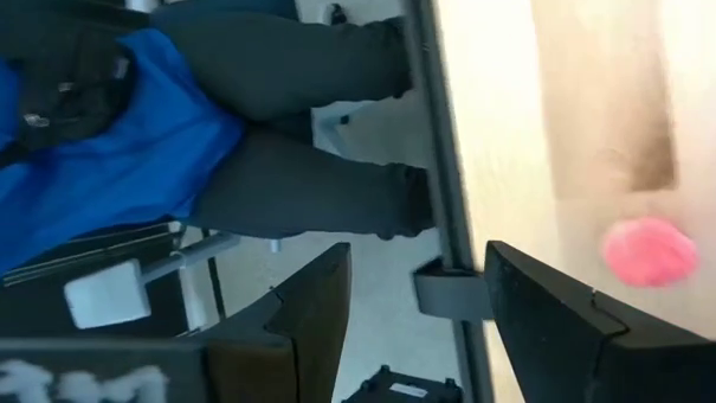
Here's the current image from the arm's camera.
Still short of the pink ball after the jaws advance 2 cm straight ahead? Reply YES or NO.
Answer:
YES
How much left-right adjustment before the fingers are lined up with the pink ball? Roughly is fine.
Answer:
That's 9 cm right.
